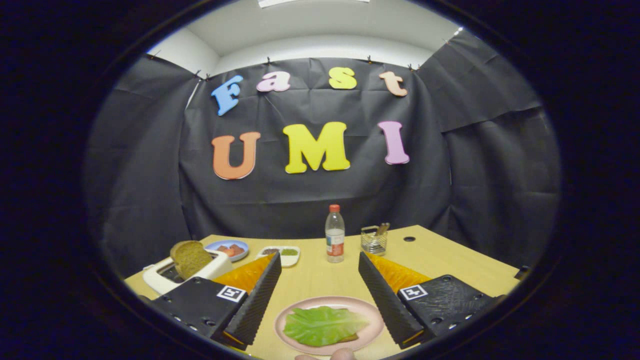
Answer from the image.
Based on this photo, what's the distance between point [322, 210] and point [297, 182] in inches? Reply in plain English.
As the crow flies, point [322, 210] to point [297, 182] is 8.8 inches.
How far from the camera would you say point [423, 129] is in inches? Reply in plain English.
Along the camera's viewing axis, point [423, 129] is 34.7 inches out.
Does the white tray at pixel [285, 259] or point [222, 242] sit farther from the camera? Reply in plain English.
Ranking the white tray at pixel [285, 259] and point [222, 242] by depth, the farther comes out as point [222, 242].
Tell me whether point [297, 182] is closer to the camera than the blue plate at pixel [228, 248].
Nope
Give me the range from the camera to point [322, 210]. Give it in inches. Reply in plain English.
The depth of point [322, 210] is 34.2 inches.
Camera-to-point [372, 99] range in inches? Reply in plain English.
Point [372, 99] appears at a camera distance of 35.4 inches.
